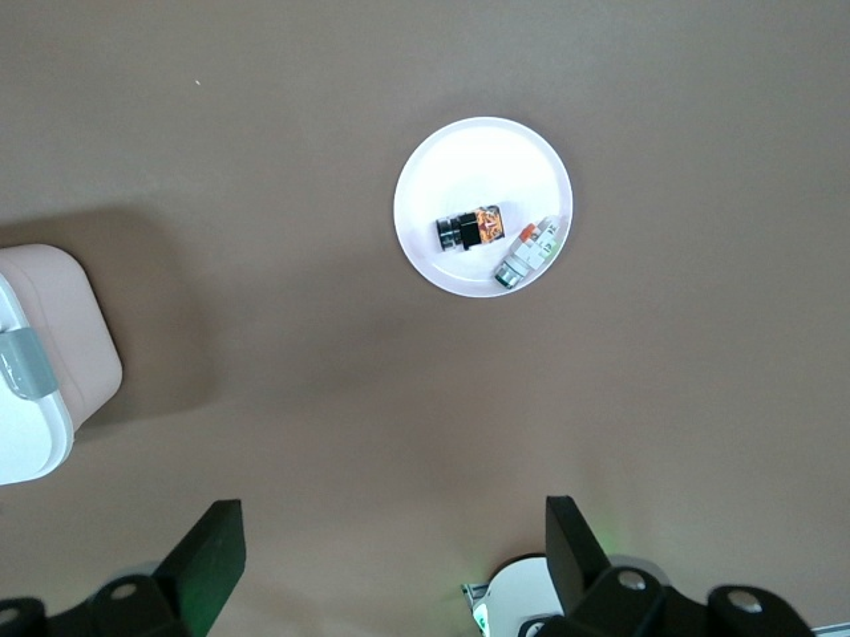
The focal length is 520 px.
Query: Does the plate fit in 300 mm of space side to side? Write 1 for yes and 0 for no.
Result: 1
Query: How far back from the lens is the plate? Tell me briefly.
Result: The plate appears at a camera distance of 532 mm.
